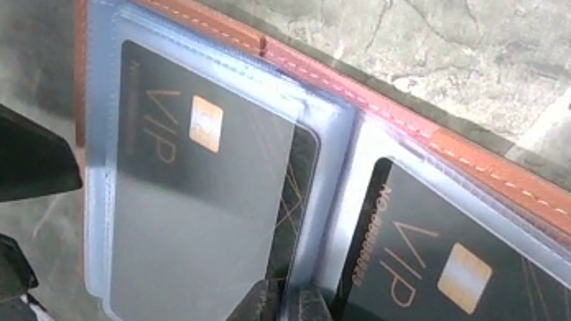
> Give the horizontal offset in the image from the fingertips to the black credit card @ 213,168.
left 2.0cm
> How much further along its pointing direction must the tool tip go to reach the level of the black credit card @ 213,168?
2.1cm
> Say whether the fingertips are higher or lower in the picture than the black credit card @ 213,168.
lower
